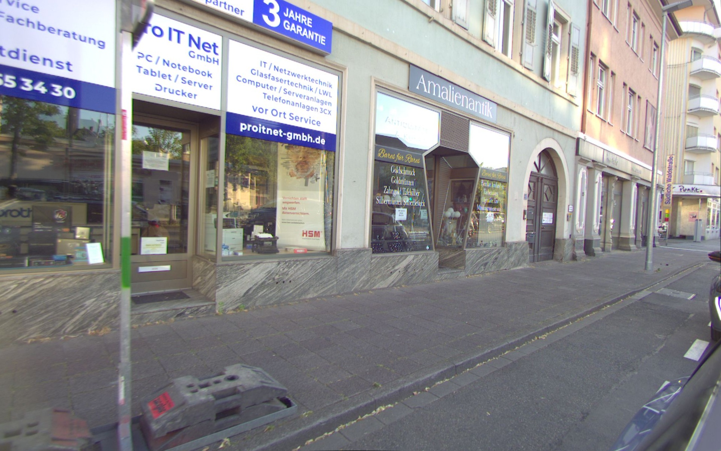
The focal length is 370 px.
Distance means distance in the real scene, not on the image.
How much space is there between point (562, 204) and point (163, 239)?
11.4m

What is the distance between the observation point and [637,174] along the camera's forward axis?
1618cm

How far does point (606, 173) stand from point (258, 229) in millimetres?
14508

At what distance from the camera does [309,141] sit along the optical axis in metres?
5.32

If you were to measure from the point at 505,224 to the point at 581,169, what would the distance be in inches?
187

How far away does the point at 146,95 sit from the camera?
199 cm

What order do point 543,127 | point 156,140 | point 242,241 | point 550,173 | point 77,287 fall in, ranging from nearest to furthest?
point 156,140, point 77,287, point 242,241, point 543,127, point 550,173

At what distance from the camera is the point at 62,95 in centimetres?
351

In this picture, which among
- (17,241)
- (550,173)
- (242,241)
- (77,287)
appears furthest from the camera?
(550,173)

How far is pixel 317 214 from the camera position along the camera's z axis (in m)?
5.84

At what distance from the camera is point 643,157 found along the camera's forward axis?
56.2 ft

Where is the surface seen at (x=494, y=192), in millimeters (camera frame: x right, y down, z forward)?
(3317, -666, 8909)

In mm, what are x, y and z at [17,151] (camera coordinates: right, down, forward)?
(-11444, -2262, 12593)

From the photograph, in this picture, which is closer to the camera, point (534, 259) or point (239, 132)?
point (239, 132)

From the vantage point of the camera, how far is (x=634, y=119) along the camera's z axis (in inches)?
643

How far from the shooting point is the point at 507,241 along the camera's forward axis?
9179mm

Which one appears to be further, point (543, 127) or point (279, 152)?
point (543, 127)

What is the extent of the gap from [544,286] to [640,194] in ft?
44.2

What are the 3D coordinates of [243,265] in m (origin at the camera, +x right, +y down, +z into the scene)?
(-1.41, 0.53, 4.66)

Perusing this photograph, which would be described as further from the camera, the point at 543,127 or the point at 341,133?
the point at 543,127

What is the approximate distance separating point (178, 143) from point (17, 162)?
815cm

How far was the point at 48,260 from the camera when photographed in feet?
11.9

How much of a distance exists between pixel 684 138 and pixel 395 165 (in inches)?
1452
